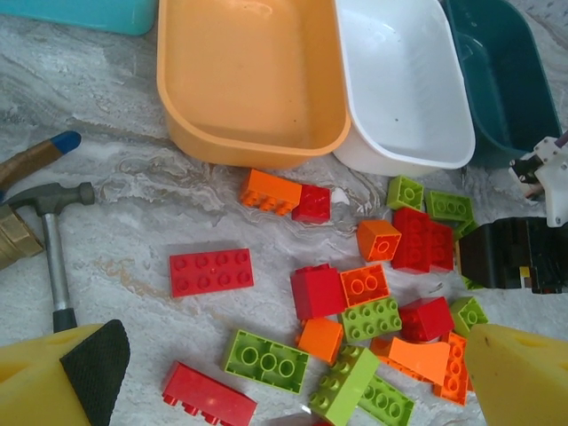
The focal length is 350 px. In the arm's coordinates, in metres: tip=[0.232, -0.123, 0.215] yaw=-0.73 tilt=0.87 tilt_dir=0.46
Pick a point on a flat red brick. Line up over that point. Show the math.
Flat red brick: at (211, 271)
Where the gripper would land: (188, 339)
Offset right in the image ≈ 0.010 m
Offset up in the image ≈ 0.050 m
Image right, in the arm's axes = (cos(yaw), sin(yaw)) = (cos(-0.73), sin(-0.73)) = (0.745, -0.667)
Image up, in the arm's axes = (-sin(yaw), cos(yaw)) = (0.667, 0.745)
Move = offset right * image right + offset up * image up = 0.010 * (0.745, -0.667) + 0.050 * (0.667, 0.745) = (0.041, 0.031) m
Goal = tip + move = (0.232, -0.123) + (0.041, 0.031) = (0.273, -0.092) m
Length of the move = sqrt(0.041^2 + 0.031^2) = 0.051 m
Already lined up (within 0.02 m)? 0.051 >= 0.02, so no
